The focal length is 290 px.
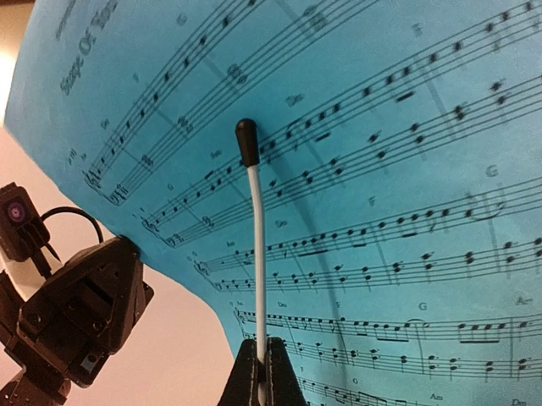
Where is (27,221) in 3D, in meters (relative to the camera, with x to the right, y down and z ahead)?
(-0.175, 0.013, 0.165)

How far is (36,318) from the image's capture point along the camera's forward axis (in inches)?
5.27

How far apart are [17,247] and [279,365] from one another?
194mm

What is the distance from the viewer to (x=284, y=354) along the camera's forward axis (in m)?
0.080

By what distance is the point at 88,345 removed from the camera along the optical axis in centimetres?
15.2

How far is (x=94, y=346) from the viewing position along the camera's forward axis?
151mm

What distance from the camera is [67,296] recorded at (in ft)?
0.489

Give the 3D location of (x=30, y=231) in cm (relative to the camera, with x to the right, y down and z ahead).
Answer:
(-17.1, 2.0, 16.4)

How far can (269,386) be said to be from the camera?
0.065 m

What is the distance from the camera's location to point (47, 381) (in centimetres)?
18.2

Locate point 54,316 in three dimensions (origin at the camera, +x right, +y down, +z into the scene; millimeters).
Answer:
(-137, 74, 146)

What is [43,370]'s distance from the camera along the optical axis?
18.9 cm

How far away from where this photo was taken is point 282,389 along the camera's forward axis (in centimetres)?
6.3
